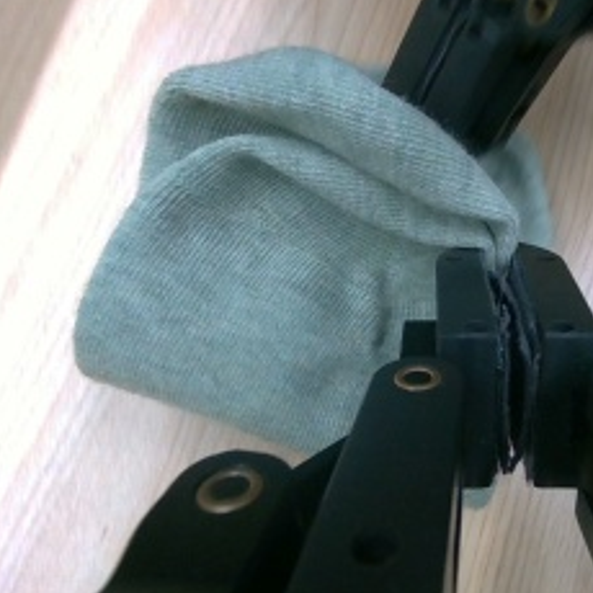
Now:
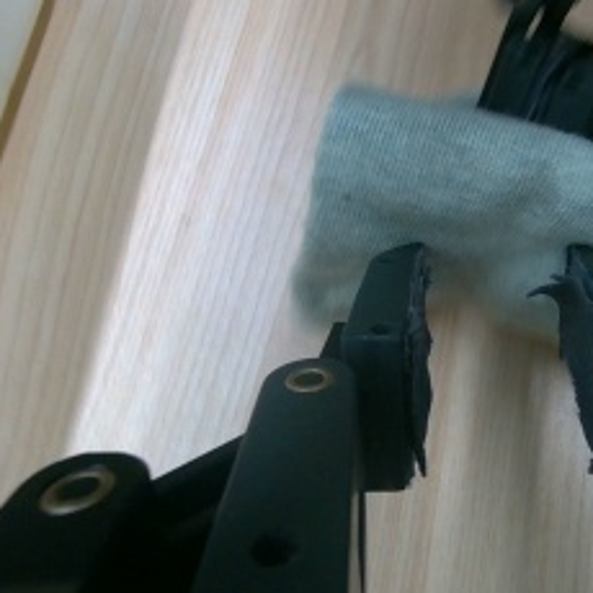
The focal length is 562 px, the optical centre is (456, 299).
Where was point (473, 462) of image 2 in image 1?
hidden
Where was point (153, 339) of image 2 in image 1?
[13, 287]
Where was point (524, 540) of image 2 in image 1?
hidden
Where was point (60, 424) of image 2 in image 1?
out of view
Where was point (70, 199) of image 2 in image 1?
out of view
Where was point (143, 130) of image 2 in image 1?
[37, 40]
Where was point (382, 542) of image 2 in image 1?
hidden
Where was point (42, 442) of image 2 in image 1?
out of view
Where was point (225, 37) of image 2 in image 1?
out of view
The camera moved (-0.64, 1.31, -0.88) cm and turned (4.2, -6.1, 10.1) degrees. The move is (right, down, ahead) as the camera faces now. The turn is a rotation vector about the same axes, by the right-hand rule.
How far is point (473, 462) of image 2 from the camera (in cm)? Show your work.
Same point in image 1: hidden, so can't triangulate
Depth ≈ 13.0 cm
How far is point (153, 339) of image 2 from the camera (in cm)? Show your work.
Same point in image 1: (13, 287)
Lens distortion: too large to triangulate
Depth ≈ 14.2 cm
